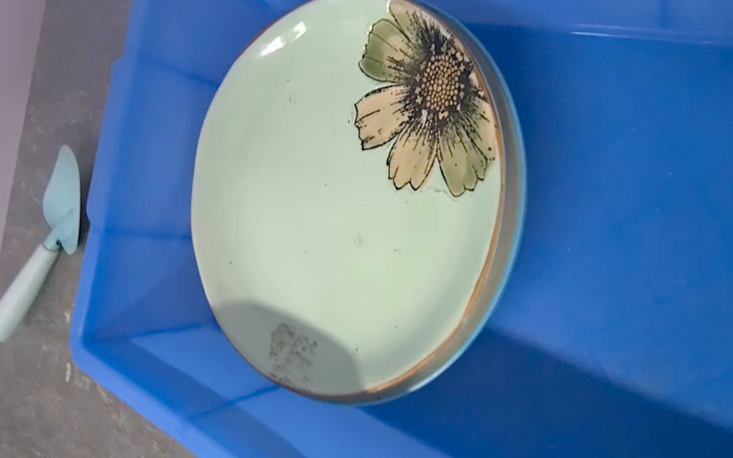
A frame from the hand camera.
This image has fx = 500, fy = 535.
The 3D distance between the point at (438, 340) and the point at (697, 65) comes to 161 mm.
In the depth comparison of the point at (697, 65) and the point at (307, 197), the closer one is the point at (697, 65).
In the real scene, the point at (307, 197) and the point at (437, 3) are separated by 119 mm, point to point.
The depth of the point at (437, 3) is 259 mm.
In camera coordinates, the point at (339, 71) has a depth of 279 mm.
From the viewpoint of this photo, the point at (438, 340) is 224 mm away.
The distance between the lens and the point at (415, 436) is 278 mm.
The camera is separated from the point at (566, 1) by 219 mm.
